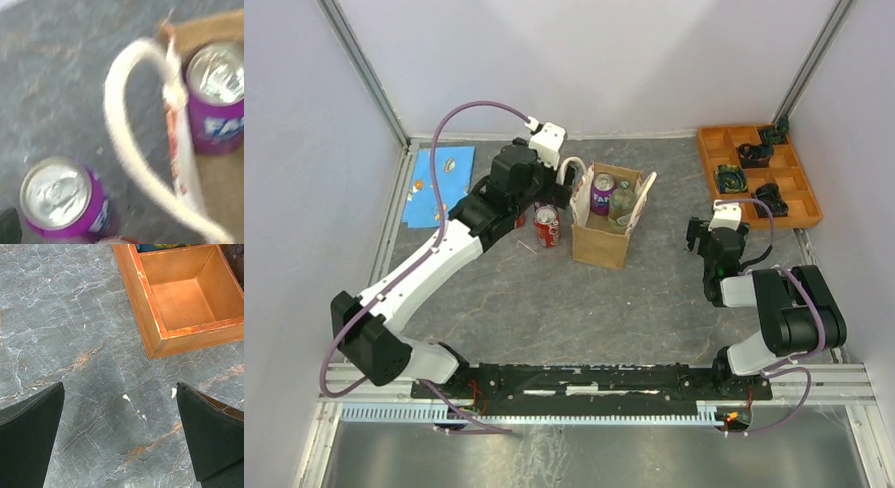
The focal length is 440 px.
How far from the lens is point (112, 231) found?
0.40 m

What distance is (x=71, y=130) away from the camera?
0.47 m

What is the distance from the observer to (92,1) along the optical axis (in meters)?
0.54

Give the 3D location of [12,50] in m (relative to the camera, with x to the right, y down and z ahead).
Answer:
(-0.125, -0.081, 0.521)

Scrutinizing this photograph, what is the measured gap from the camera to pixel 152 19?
20.25 inches

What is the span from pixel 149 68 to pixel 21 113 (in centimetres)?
14.8

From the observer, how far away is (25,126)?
48.1 cm

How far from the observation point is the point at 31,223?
1.056 feet

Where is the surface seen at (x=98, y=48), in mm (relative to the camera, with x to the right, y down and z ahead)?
(-27, -82, 508)

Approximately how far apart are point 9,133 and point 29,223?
0.567ft

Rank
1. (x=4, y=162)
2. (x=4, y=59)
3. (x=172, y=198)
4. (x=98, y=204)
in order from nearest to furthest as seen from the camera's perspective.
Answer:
(x=172, y=198) < (x=98, y=204) < (x=4, y=162) < (x=4, y=59)

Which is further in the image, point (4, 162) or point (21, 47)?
point (21, 47)

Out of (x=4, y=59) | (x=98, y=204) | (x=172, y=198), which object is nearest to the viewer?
(x=172, y=198)

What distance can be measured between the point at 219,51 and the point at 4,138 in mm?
250

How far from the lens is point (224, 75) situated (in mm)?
347

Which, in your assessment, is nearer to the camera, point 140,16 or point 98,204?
point 98,204

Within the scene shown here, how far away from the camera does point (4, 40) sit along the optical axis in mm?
528

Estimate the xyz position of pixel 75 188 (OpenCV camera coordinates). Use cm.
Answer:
(-3.4, 5.0, 32.7)

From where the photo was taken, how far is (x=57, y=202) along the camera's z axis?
325 mm

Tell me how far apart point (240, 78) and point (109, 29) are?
21.6cm

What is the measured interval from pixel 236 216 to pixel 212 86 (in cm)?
13.9

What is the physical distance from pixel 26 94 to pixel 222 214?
249mm
